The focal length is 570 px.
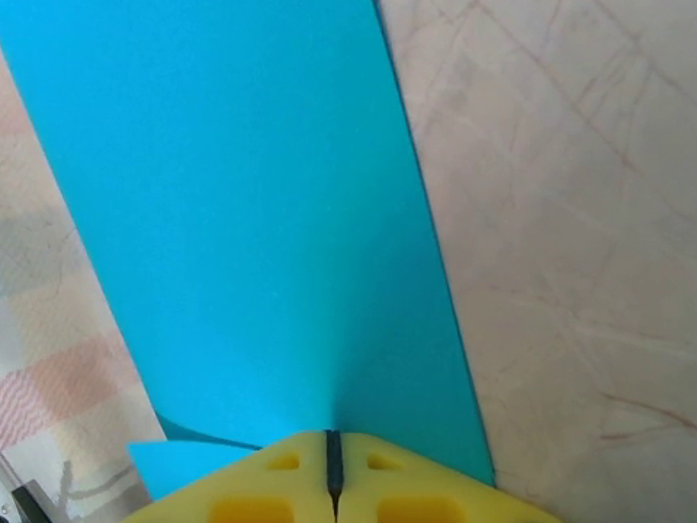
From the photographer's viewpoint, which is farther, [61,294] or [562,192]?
[61,294]

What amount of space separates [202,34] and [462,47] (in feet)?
0.149

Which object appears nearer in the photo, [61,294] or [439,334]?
[439,334]

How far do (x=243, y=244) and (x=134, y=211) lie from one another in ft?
0.125

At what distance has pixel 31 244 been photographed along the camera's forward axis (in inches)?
7.72

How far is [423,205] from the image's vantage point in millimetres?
65

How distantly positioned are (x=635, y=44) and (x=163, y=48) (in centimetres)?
7.3

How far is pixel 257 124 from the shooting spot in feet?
0.268

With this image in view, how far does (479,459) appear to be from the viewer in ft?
0.239

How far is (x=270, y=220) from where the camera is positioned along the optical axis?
0.087m

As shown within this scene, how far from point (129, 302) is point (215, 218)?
55 millimetres

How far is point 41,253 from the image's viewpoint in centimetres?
18.9

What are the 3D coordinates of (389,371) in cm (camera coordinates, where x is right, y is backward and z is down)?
(0.6, -8.0, 1.5)

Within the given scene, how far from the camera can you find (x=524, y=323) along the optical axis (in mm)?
61

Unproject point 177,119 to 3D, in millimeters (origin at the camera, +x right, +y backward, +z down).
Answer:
(-29, -96, -24)

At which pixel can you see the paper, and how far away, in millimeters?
(219, 189), 94 millimeters

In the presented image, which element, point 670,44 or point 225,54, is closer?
point 670,44

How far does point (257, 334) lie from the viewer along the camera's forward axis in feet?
0.334
